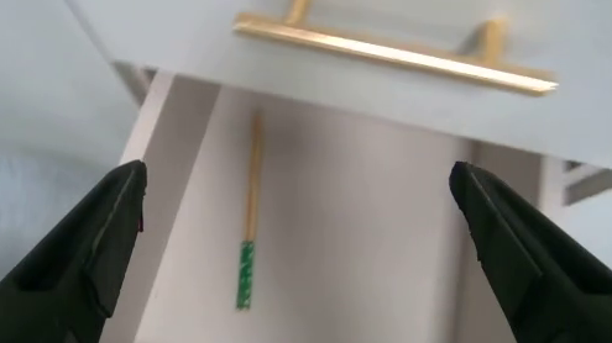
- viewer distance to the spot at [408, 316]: 43.8 centimeters
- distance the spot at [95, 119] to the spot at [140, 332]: 23.9 centimeters
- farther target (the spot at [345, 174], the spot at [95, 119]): the spot at [345, 174]
